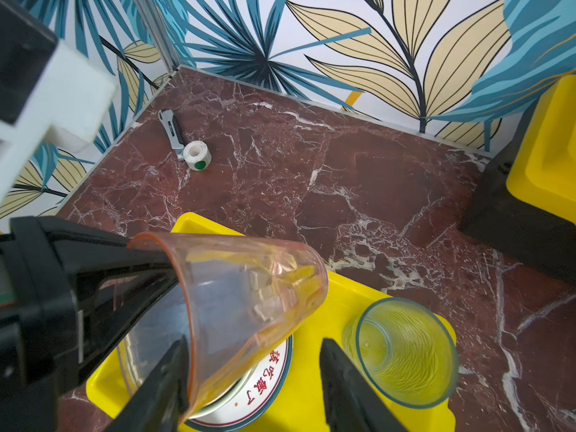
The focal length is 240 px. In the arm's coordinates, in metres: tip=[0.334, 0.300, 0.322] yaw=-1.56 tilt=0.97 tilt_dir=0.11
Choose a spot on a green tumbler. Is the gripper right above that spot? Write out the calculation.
Green tumbler: pixel (399, 359)
Spot straight below the gripper: (262, 350)
Error right in the picture ~ 0.149 m
Error up in the picture ~ -0.011 m
Picture right, in the arm's axes = (cos(yaw), sin(yaw)) = (cos(-1.56), sin(-1.56)) = (0.011, -1.000)
Picture up, in the arm's axes = (-sin(yaw), cos(yaw)) = (1.000, 0.011)
Move = error right * picture right + error up * picture up = 0.149 * (0.011, -1.000) + (-0.011) * (1.000, 0.011) = (-0.009, -0.149) m
Target = tip + move = (0.334, 0.300) + (-0.009, -0.149) = (0.325, 0.151) m
Distance to move = sqrt((-0.009)**2 + (-0.149)**2) = 0.149 m
Lined up (within 0.02 m)? 0.149 >= 0.02, so no
